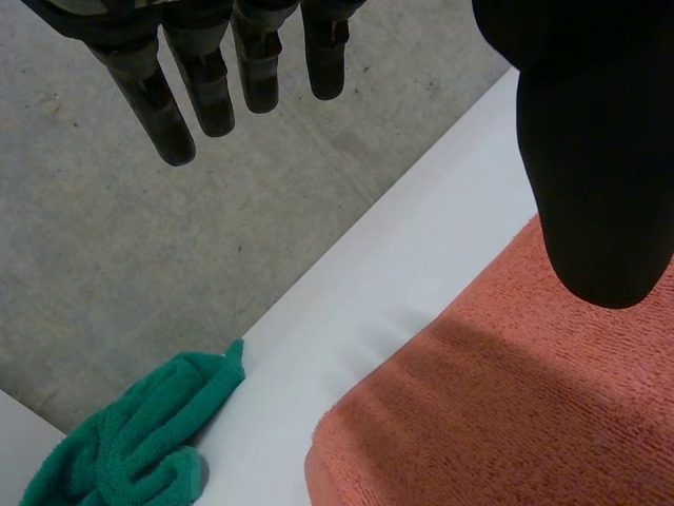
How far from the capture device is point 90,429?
1.354 ft

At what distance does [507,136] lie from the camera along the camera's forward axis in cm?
47.5

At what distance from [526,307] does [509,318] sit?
0.44 inches

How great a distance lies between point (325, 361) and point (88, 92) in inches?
19.50

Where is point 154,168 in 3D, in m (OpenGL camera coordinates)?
(-0.264, 0.127, -0.592)

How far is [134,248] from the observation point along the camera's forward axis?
0.59m

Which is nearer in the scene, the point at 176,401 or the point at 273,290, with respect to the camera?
the point at 176,401

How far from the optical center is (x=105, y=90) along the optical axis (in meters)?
0.56

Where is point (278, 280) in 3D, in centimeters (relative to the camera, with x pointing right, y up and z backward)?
(-9.5, -3.9, -66.0)

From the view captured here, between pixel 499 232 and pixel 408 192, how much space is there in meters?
0.28

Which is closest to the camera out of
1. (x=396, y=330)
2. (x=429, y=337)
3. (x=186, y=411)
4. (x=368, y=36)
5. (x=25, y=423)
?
(x=429, y=337)

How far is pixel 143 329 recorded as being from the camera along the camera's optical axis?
610 mm

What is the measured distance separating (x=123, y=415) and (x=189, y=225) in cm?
29.0

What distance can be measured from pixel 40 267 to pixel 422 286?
1.731 ft

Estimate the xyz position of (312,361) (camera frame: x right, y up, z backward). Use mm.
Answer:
(-24, -98, -388)

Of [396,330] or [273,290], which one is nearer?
[396,330]

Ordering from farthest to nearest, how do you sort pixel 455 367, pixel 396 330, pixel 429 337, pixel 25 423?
pixel 25 423 > pixel 396 330 > pixel 429 337 > pixel 455 367

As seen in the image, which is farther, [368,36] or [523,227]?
[368,36]

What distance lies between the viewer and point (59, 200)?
56.2 centimetres

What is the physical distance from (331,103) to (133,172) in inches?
12.34

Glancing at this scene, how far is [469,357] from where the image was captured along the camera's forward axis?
0.23m

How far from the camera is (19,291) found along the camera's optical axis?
1.837 ft

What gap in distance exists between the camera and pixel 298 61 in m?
0.63
